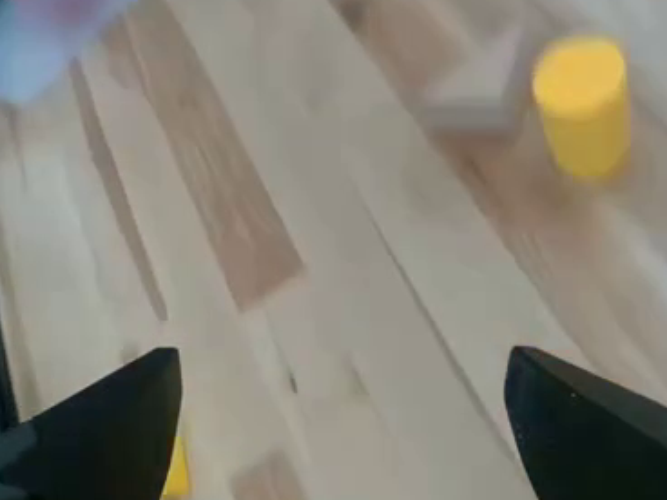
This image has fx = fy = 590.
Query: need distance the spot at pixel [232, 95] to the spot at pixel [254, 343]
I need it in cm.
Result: 15.9
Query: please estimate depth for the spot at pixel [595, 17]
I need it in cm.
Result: 27.8
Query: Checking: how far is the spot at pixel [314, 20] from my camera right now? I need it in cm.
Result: 35.5
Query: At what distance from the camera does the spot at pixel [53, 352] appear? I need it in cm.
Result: 38.2
